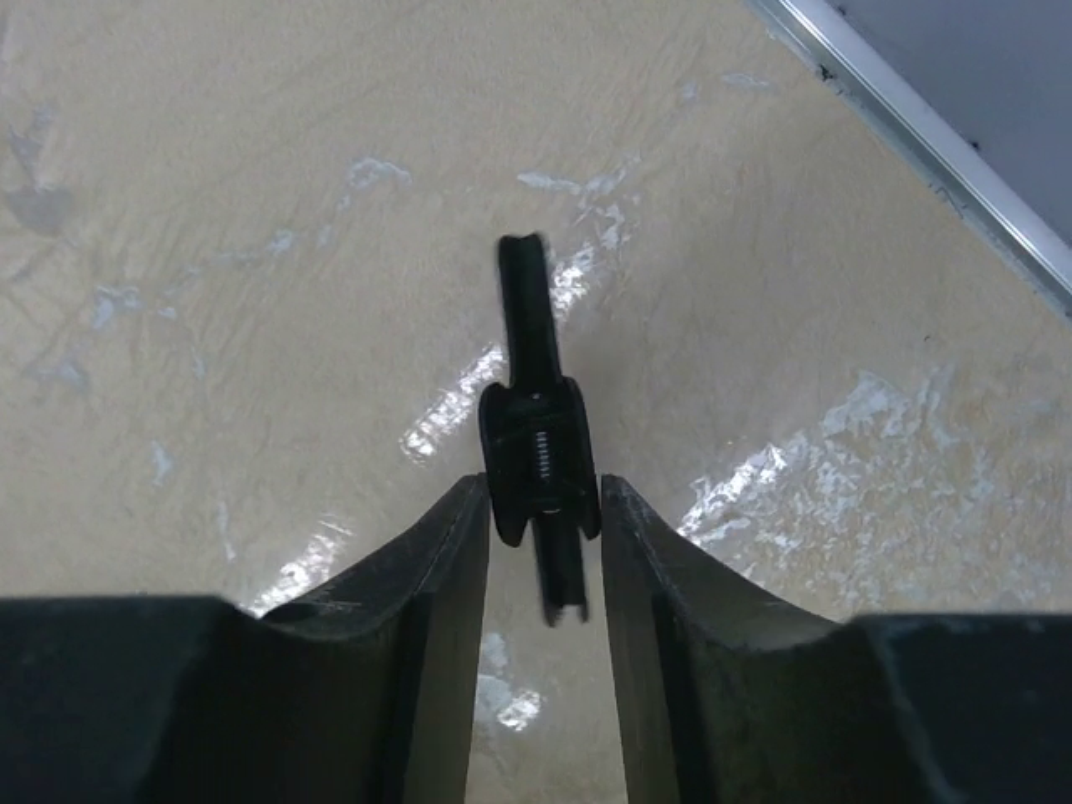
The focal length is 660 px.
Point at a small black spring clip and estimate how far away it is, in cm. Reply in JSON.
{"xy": [536, 429], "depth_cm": 15.6}
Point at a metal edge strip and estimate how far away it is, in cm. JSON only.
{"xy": [940, 141], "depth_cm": 19.3}
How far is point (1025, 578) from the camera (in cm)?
20.1
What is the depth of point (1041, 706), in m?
0.031
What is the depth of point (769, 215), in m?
0.194
